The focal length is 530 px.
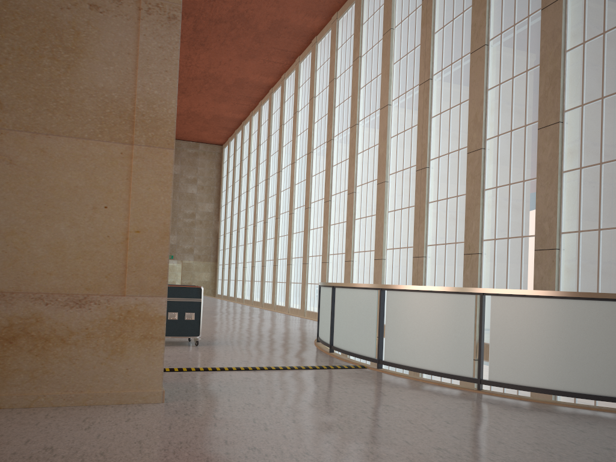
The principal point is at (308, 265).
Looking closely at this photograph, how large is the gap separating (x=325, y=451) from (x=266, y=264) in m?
37.0

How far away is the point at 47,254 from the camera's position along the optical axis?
691 cm

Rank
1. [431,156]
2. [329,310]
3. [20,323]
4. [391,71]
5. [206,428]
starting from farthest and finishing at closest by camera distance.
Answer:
[391,71]
[431,156]
[329,310]
[20,323]
[206,428]

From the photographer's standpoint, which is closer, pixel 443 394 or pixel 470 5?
pixel 443 394

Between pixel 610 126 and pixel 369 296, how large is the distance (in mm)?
7677

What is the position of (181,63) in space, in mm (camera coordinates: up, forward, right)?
(14757, 38806, -9231)

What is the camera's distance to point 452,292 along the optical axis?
956cm

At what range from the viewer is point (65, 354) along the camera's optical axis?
6941mm

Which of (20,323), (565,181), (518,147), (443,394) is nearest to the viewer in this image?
(20,323)

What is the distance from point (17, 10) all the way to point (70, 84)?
1084 millimetres

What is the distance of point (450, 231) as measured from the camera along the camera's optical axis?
19340mm

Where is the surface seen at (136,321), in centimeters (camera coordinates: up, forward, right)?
(-76, 725, -233)

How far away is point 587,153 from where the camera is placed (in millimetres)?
13883

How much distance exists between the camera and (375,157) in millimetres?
25365

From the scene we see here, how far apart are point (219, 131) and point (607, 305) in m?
52.2

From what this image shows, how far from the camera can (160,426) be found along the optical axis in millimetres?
6178

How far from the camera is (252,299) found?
149 ft

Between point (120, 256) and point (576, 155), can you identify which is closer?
point (120, 256)

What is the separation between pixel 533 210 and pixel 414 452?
1194 cm

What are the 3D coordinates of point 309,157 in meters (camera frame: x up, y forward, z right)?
(6.86, 33.62, 0.09)

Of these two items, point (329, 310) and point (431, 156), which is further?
point (431, 156)

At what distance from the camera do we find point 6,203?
6.76 metres

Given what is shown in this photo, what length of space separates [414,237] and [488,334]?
5654mm
